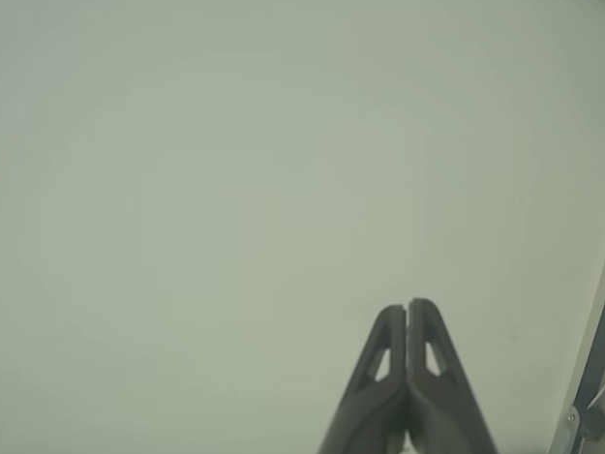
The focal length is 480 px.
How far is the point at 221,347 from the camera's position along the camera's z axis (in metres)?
0.89

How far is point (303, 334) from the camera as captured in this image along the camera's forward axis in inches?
34.24

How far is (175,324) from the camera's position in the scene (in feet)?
2.86

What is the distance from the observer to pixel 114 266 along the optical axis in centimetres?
82.9

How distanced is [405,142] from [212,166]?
0.935ft

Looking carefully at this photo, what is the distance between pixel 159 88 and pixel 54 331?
470 millimetres

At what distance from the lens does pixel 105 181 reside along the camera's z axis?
0.77 meters

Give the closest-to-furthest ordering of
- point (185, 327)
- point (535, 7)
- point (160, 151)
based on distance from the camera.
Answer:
1. point (535, 7)
2. point (160, 151)
3. point (185, 327)

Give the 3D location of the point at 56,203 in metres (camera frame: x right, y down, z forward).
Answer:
(-0.357, -0.032, 0.789)

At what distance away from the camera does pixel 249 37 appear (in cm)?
67.1

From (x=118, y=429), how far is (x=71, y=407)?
95mm

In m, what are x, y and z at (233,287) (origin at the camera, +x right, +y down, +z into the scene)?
(-0.115, 0.101, 0.834)

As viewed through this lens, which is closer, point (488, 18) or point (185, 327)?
point (488, 18)

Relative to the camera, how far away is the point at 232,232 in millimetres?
792

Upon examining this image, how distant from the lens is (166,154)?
2.446 ft

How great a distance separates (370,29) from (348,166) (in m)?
0.19

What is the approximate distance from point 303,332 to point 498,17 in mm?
594

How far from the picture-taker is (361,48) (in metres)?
0.67

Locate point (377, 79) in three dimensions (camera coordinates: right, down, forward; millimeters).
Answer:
(104, -207, 681)

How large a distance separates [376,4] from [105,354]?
73.1 centimetres

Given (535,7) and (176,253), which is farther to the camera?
(176,253)

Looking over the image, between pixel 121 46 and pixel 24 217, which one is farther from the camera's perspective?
pixel 24 217

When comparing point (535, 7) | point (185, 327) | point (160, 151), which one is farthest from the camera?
point (185, 327)
